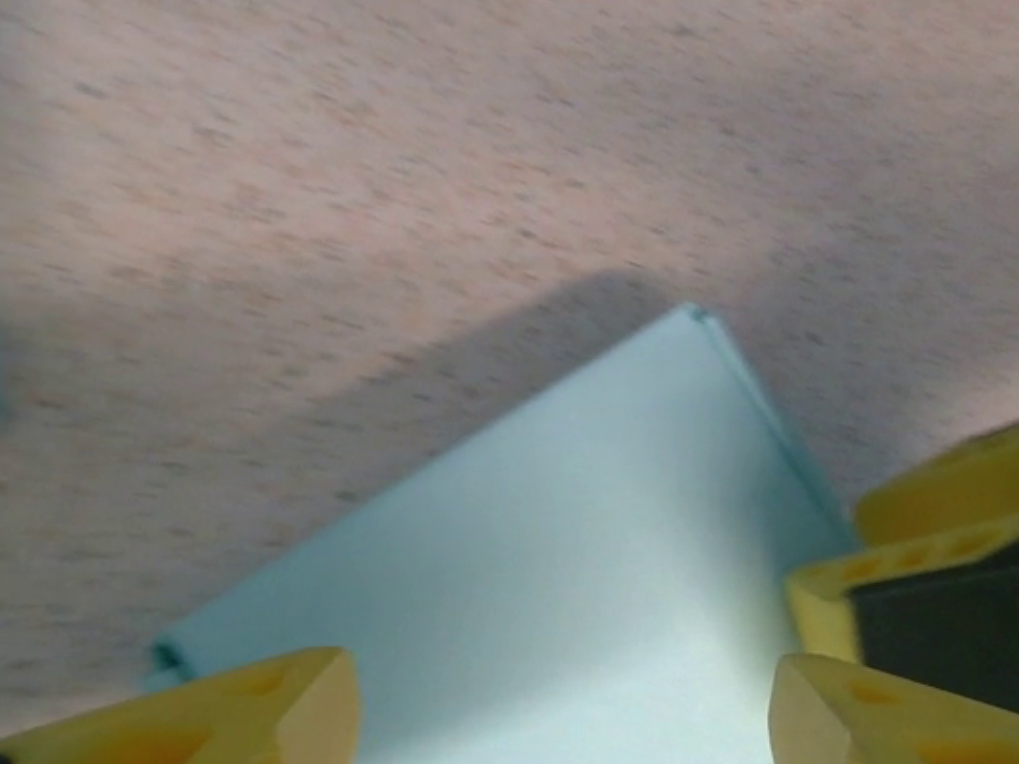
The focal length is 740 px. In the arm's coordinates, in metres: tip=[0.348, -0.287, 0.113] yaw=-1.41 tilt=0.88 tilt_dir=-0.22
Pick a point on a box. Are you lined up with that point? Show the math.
Box: at (573, 572)
Going straight down, the gripper lands at: (442, 680)
Offset right in the image ≈ 0.028 m
Offset up in the image ≈ 0.023 m
Image right, in the arm's axes = (cos(yaw), sin(yaw)) = (cos(-1.41), sin(-1.41)) = (0.160, -0.987)
Image up, in the arm's axes = (-sin(yaw), cos(yaw)) = (0.987, 0.160)
Move = offset right * image right + offset up * image up = 0.028 * (0.160, -0.987) + 0.023 * (0.987, 0.160) = (0.027, -0.024) m
Target = tip + move = (0.348, -0.287) + (0.027, -0.024) = (0.375, -0.311) m
Length of the move = sqrt(0.027^2 + (-0.024)^2) = 0.036 m
Lined up (within 0.02 m)? 0.036 >= 0.02, so no
